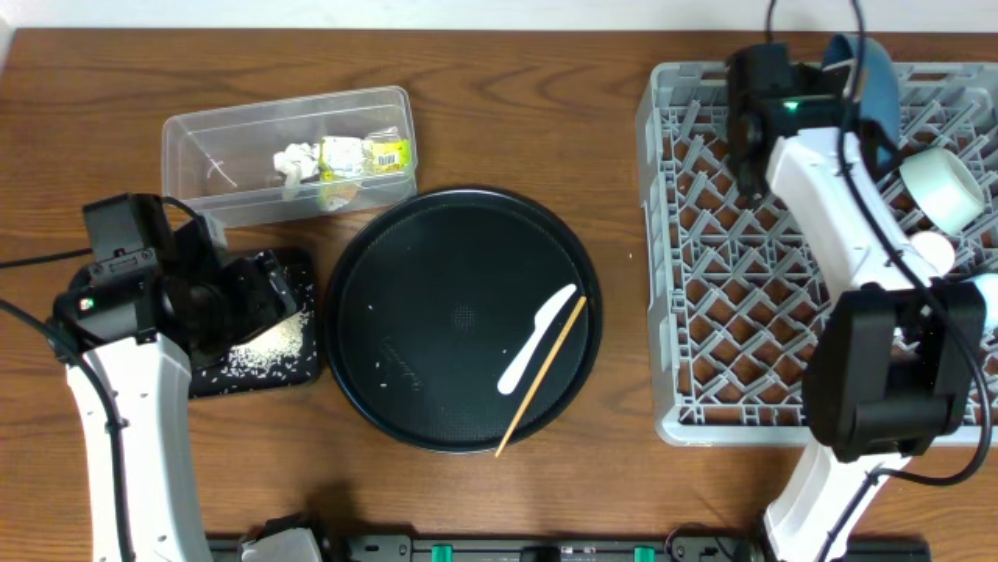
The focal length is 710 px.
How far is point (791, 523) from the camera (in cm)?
64.6
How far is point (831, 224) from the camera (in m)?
0.535
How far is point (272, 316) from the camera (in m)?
0.651
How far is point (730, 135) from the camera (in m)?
0.720
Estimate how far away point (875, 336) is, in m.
0.469
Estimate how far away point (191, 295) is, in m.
0.543
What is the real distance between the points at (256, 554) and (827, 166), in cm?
59.9
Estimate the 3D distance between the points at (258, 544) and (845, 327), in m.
0.551
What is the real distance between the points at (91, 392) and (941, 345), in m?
0.575
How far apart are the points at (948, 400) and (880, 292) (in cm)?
9.6
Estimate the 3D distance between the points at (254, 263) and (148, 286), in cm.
17.1
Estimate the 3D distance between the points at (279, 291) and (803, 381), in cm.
46.3
